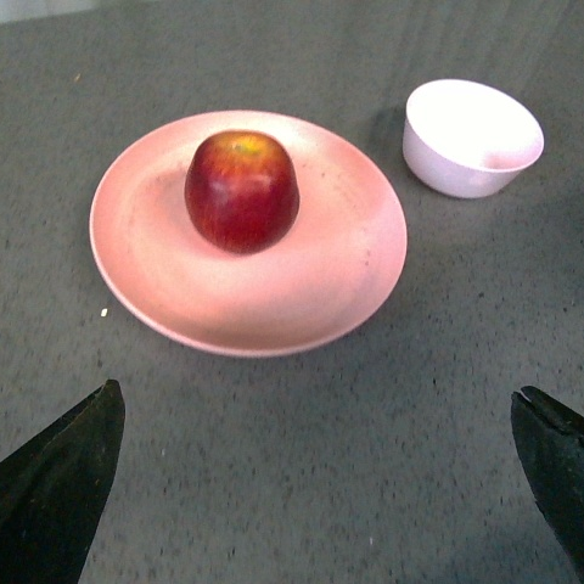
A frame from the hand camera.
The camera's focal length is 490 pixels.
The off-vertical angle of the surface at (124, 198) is 43°.
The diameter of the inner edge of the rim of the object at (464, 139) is 11 cm.
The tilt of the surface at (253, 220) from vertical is 21°.
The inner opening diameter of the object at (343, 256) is 21 cm.
